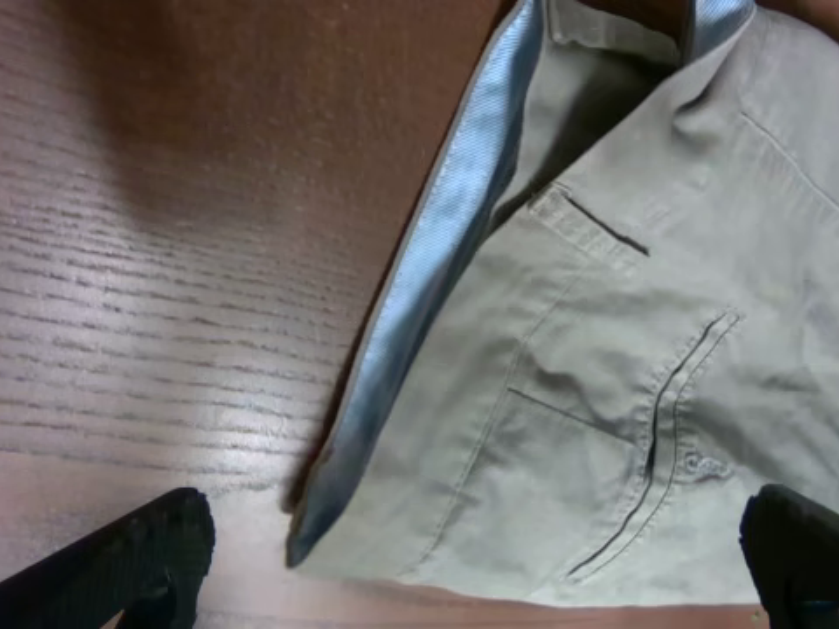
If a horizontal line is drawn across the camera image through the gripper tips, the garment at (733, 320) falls above it.
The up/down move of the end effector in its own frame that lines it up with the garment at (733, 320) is 3.4 cm down.
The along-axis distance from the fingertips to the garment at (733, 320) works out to 14.1 cm.
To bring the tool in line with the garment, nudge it right.
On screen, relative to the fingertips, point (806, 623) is lower.
